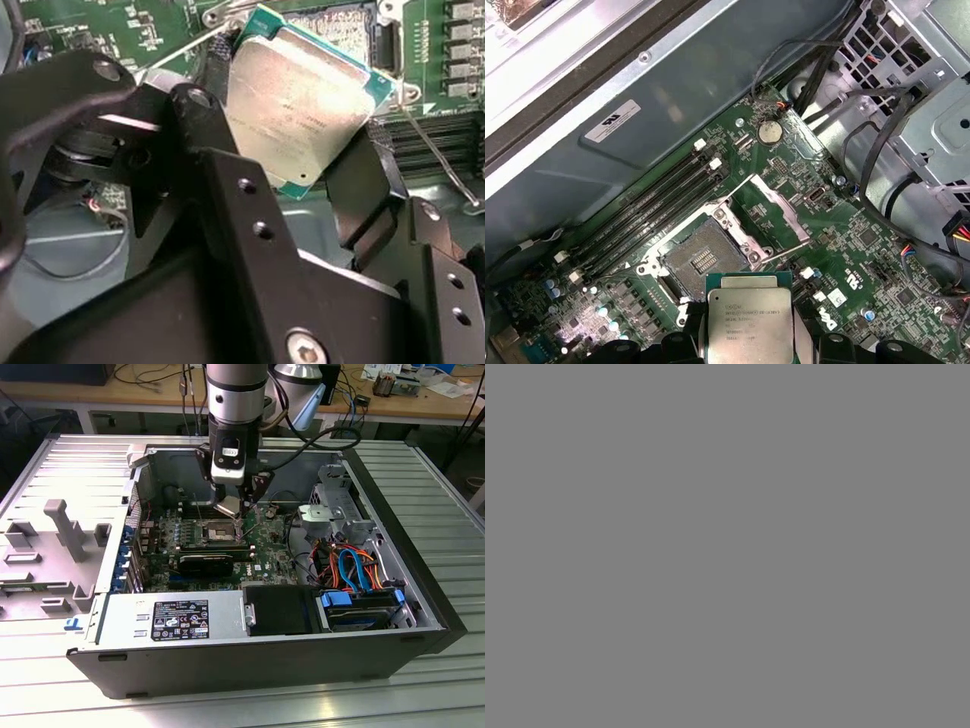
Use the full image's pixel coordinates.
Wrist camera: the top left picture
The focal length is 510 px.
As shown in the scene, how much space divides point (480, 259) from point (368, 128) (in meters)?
0.051

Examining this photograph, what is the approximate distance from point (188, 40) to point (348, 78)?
121 mm

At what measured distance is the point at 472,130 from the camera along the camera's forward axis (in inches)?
10.58

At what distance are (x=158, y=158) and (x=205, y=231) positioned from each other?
0.033 meters

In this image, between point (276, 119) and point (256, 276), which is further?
point (276, 119)

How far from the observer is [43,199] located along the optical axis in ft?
0.329

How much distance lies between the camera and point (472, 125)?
0.267 meters

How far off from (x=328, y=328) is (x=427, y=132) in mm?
225

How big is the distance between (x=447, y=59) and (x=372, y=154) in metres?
0.133

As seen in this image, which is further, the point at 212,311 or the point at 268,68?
the point at 268,68

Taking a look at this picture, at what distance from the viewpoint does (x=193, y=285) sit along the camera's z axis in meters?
0.076

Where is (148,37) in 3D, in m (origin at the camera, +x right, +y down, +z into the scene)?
(-0.046, -0.071, 0.245)

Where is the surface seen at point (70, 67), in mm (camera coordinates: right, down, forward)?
(-35, -23, 101)

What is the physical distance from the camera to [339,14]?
23.2cm

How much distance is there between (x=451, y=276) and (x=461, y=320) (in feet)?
0.035

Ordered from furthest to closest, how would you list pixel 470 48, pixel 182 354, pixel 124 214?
pixel 124 214
pixel 470 48
pixel 182 354

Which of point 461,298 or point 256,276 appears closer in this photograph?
point 256,276

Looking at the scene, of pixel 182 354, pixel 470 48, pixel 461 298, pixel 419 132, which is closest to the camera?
pixel 182 354

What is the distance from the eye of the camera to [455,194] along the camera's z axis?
0.292 meters

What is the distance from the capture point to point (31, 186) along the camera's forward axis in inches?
3.83

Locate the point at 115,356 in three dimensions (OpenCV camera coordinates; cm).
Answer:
(-1.5, 2.0, 6.2)

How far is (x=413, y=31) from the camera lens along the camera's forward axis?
23.8 cm

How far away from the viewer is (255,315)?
2.65 inches
